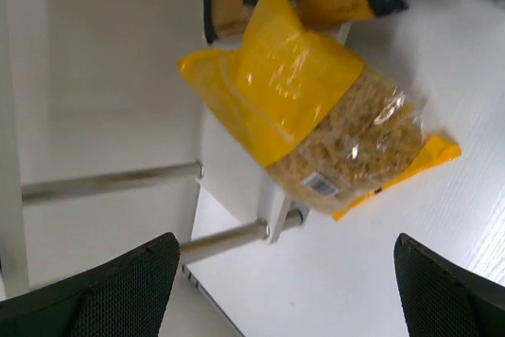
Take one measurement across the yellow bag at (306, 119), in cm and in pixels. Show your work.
Real size ≈ 14.6 cm
Edge pixels: (262, 165), (363, 63)
Apparent size = √((363 − 262)² + (165 − 63)²) = 144 px
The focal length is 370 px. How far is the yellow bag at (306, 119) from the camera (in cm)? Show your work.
Distance = focal length × real size ÷ apparent size = 370 × 14.6 ÷ 144 = 37.5 cm
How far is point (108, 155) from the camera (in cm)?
55.9
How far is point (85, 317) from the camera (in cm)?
8.5
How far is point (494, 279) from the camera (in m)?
0.37
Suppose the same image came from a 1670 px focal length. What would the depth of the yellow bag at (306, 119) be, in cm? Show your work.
Distance = focal length × real size ÷ apparent size = 1670 × 14.6 ÷ 144 = 169.3 cm
